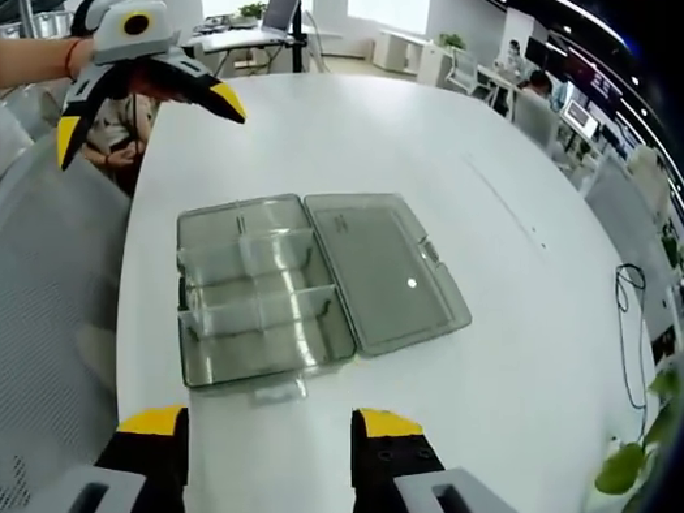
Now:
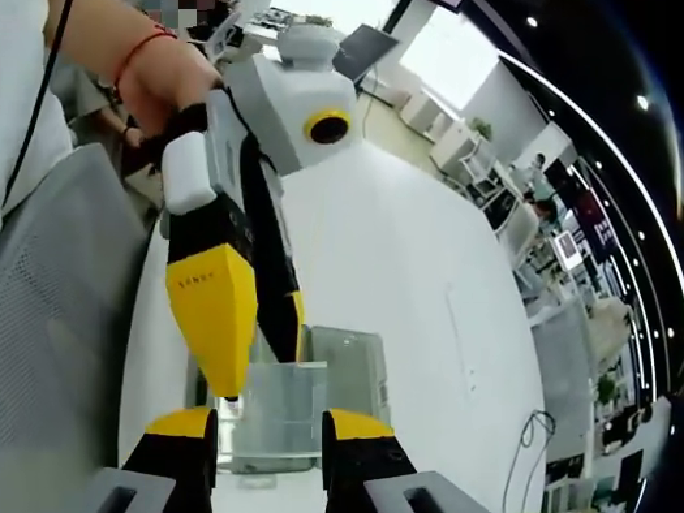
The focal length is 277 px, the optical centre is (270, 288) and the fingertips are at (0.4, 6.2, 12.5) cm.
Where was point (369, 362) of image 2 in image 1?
[396, 221]
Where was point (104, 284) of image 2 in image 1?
[92, 252]
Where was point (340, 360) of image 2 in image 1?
[357, 227]
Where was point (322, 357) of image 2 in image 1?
[332, 226]
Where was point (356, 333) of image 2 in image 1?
[368, 196]
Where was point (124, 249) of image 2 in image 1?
[112, 220]
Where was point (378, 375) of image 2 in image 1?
[414, 233]
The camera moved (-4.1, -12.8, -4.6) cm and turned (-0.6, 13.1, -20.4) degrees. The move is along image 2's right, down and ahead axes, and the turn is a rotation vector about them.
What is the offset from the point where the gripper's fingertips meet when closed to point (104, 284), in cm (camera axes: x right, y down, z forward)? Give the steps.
Match in image 1: (92, 252)
Lens distortion: too large to triangulate
Estimated depth ≈ 26.6 cm
Right of the camera ≈ -18.3 cm
Down from the camera ≈ -0.5 cm
Offset = (right, down, depth) − fingertips = (-18.3, -0.5, 26.6) − (0.4, 6.2, 12.5) = (-18.7, -6.7, 14.1) cm
Is that point where the fingertips would close? no
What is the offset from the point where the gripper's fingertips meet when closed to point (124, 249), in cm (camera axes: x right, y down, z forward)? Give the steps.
Match in image 1: (112, 220)
Lens distortion: too large to triangulate
Estimated depth ≈ 29.2 cm
Right of the camera ≈ -17.3 cm
Down from the camera ≈ -4.7 cm
Offset = (right, down, depth) − fingertips = (-17.3, -4.7, 29.2) − (0.4, 6.2, 12.5) = (-17.7, -10.9, 16.7) cm
Is that point where the fingertips would close? no
